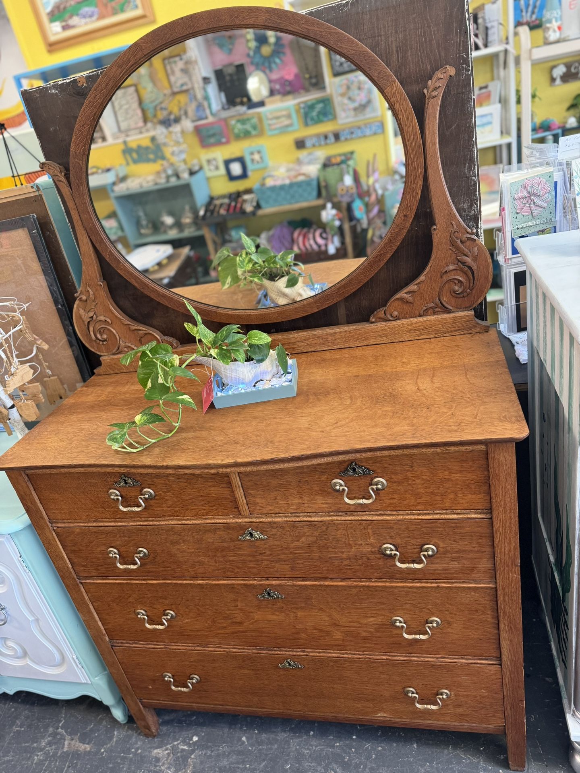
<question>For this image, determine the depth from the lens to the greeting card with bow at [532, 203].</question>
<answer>1.92 m</answer>
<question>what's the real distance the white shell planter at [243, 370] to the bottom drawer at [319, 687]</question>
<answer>0.78 m</answer>
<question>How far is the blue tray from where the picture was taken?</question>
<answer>1.81 m</answer>
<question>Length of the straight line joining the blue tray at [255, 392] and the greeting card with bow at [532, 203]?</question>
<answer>0.78 m</answer>
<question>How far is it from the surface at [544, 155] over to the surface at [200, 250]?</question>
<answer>0.83 m</answer>
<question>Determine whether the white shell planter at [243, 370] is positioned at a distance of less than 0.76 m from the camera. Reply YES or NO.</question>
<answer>NO</answer>
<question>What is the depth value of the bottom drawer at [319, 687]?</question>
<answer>1.97 m</answer>
